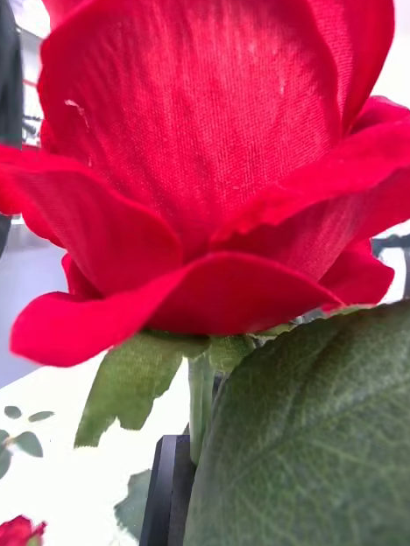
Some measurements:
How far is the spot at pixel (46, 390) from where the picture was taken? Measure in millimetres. 615
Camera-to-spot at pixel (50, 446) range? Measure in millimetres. 508
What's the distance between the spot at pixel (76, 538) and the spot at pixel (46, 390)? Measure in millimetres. 273
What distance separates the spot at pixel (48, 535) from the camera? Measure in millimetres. 395
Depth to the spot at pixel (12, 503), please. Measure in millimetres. 419
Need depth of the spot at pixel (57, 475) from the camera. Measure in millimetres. 468
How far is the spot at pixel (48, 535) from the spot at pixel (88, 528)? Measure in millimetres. 45
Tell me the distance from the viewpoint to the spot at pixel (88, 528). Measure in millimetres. 412
